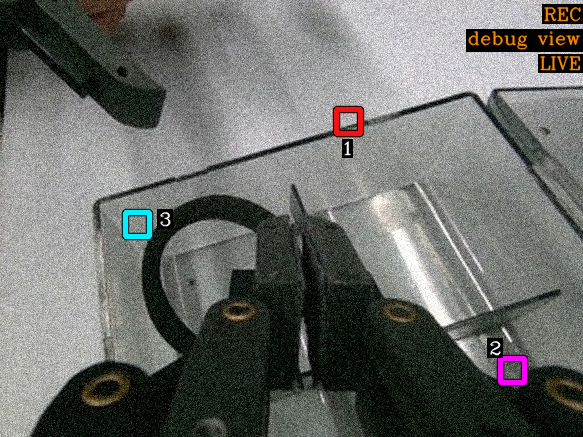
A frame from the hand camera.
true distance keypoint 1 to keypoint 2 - 11.7 cm
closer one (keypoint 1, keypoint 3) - Keypoint 3
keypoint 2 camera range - 13.2 cm
